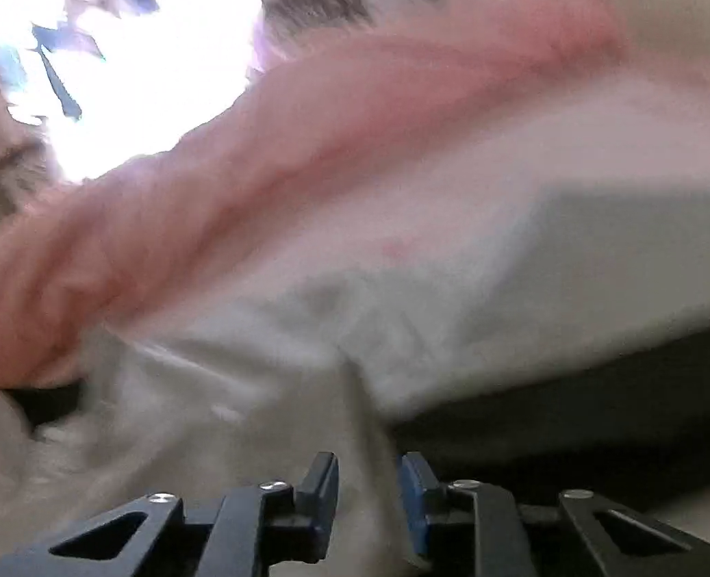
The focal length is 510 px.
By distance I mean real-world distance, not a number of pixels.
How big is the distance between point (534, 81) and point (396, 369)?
553 mm

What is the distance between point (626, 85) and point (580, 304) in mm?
403

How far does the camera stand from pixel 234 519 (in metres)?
0.077

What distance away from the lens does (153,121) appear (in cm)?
281.4

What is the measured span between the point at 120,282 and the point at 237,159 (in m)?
0.214

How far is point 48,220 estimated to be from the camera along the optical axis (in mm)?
591

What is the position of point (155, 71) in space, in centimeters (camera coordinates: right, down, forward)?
(-120.0, -134.1, 271.7)

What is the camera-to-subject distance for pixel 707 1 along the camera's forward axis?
32.50 inches

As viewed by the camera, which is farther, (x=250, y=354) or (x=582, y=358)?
(x=250, y=354)

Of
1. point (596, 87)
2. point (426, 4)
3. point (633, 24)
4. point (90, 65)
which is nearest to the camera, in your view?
point (596, 87)

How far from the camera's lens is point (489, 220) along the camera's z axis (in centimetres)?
35.1

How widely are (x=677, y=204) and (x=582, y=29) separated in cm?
50.3

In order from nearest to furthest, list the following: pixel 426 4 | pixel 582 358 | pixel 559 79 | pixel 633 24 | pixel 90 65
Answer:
pixel 582 358
pixel 559 79
pixel 633 24
pixel 426 4
pixel 90 65

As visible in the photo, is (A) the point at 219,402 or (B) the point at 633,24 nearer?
(A) the point at 219,402

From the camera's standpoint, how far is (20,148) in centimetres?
183.1

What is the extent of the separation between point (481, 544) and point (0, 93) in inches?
99.33

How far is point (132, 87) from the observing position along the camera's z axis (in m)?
2.732

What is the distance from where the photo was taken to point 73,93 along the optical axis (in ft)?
8.671

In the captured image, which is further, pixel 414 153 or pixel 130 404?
pixel 414 153

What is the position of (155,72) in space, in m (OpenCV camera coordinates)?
(-1.200, -1.333, 2.721)

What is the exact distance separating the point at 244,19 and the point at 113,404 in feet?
8.188

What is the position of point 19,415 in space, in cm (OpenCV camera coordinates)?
(-29.1, 10.0, 35.8)

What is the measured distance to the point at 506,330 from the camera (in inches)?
8.11
